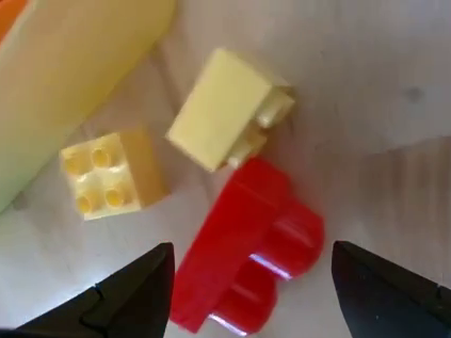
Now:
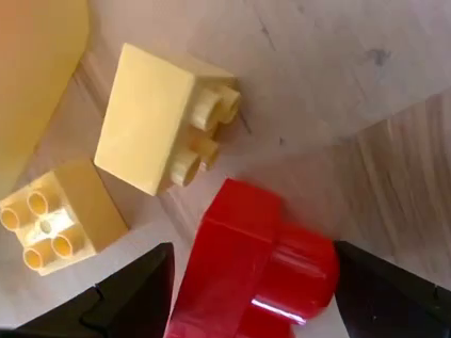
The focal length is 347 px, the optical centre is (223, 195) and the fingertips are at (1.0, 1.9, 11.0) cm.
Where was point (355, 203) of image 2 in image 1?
[367, 208]
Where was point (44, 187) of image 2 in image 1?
[107, 145]
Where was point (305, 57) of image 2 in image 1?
[354, 82]
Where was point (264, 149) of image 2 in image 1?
[302, 150]
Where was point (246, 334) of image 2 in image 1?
[241, 284]
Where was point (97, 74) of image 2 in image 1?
[168, 54]
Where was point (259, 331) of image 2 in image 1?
[252, 281]
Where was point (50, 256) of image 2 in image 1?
[99, 204]
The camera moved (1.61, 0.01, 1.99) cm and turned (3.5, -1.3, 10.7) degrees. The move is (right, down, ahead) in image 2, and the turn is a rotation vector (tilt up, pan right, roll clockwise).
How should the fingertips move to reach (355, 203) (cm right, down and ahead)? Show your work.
Match in image 1: (367, 208)
Lens distortion: small
Corrected for the turn = (367, 208) rotated by (-3.5, 1.3, -10.7) degrees = (378, 201)
Disparity in x = 378 − 355 = 23 px
Pixels from centre = 378 − 223 = 155 px
Depth = (focal length × move right − pixels from centre × move ahead) ÷ disparity = (347 × 1.61 − 155 × 1.99) ÷ 23 = (558.67 − 308.45) ÷ 23 = 250.22 ÷ 23 = 10.9 cm
Right of the camera = (x − centre x) × depth ÷ focal length = (355 − 223) × 10.9 ÷ 347 = 4.1 cm
Down from the camera = (y − centre y) × depth ÷ focal length = (203 − 195) × 10.9 ÷ 347 = 0.3 cm
From the fingertips = (right, down, depth) − fingertips = (4.1, 0.3, 10.9) − (1.0, 1.9, 11.0) = (3.1, -1.6, -0.1) cm
Would closing now pinch that exact spot? maybe
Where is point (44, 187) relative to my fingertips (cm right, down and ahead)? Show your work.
Match in image 1: (107, 145)
Lens distortion: small
Corrected for the turn = (107, 145) rotated by (-3.5, 1.3, -10.7) degrees = (111, 188)
Disparity in x = 111 − 44 = 67 px
Pixels from centre = 111 − 223 = -112 px
Depth = (focal length × move right − pixels from centre × move ahead) ÷ disparity = (347 × 1.61 − (-112) × 1.99) ÷ 67 = (558.67 − (-222.88)) ÷ 67 = 781.55 ÷ 67 = 11.7 cm
Right of the camera = (x − centre x) × depth ÷ focal length = (44 − 223) × 11.7 ÷ 347 = -6.0 cm
Down from the camera = (y − centre y) × depth ÷ focal length = (187 − 195) × 11.7 ÷ 347 = -0.3 cm
From the fingertips = (right, down, depth) − fingertips = (-6.0, -0.3, 11.7) − (1.0, 1.9, 11.0) = (-7.0, -2.2, 0.7) cm
Would closing now pinch that exact spot? no
